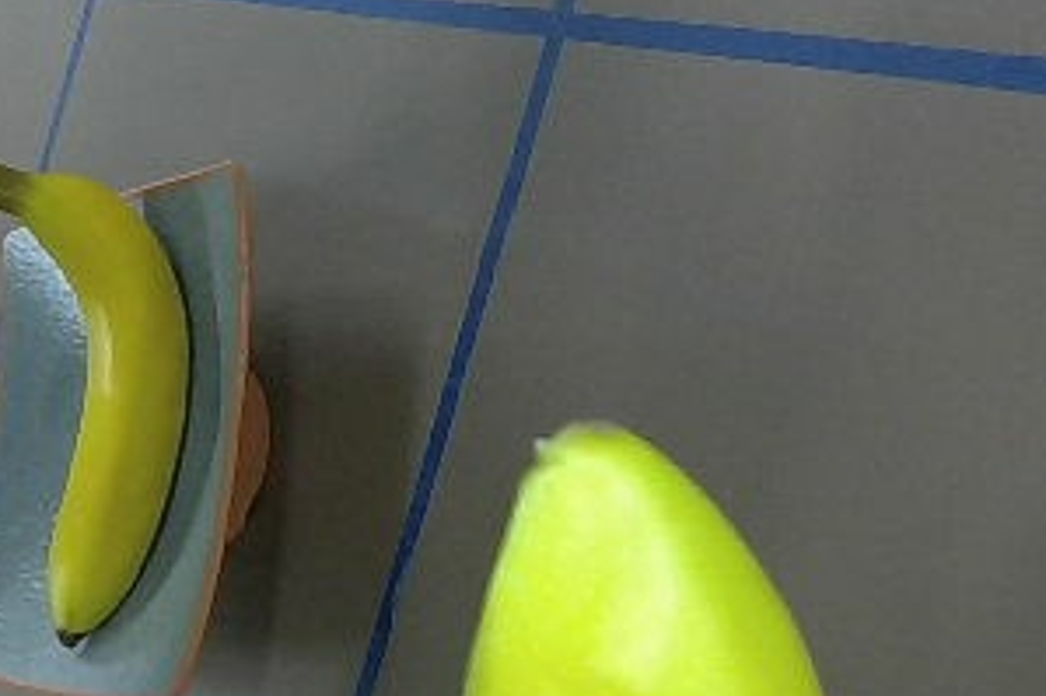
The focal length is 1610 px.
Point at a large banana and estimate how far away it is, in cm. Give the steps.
Location: (113, 267)
Endpoints: (55, 172), (141, 568)
Span in the image = sqrt((141 - 55)^2 + (568 - 172)^2) = 405 px
True span ≈ 16.4 cm
Depth = focal length * true span / span in the image = 1610 * 16.4 / 405 = 65.2 cm
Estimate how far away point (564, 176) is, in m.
0.584
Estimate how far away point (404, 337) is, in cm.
63.8
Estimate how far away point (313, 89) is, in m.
0.727
